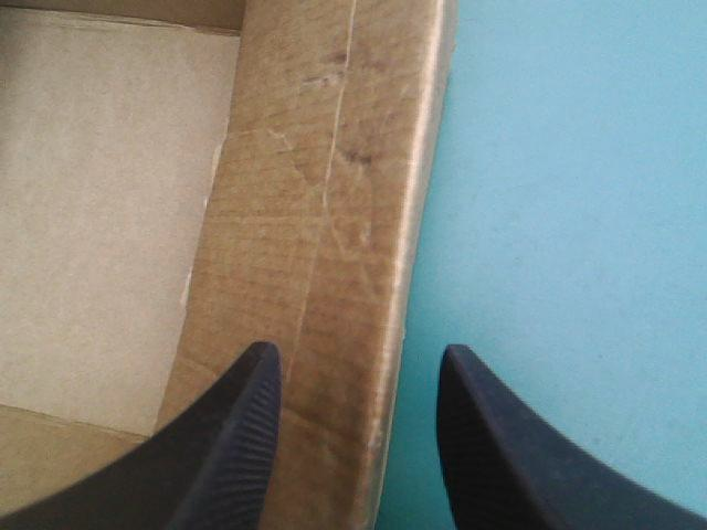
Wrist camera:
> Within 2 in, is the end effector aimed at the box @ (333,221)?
yep
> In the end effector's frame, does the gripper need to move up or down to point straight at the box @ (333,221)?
up
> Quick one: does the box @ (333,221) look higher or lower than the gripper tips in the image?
higher
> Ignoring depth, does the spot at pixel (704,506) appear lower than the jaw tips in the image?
yep
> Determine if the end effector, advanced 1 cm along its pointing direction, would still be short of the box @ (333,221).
yep
